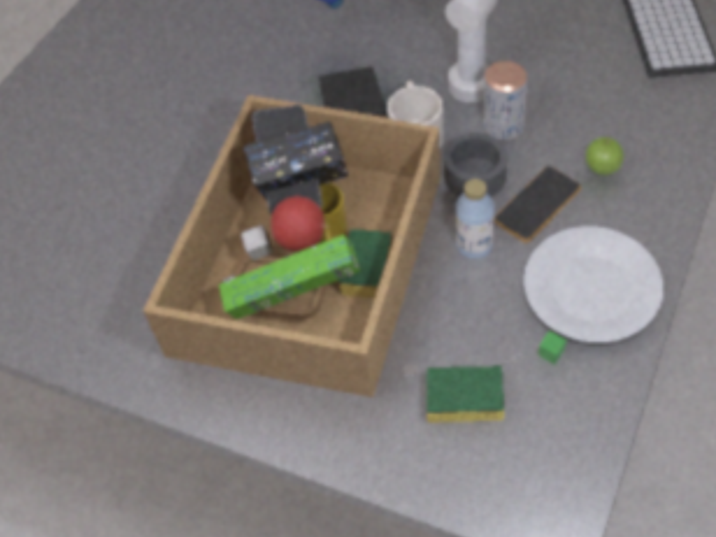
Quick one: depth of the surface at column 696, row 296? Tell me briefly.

The depth is 2.20 m.

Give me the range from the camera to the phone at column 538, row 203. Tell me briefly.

Roughly 1.57 m.

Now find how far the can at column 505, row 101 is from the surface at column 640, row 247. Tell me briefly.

Close to 0.31 m.

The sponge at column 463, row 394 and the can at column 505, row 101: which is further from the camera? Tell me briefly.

That's the can.

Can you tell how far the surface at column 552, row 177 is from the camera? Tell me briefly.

Around 1.60 m.

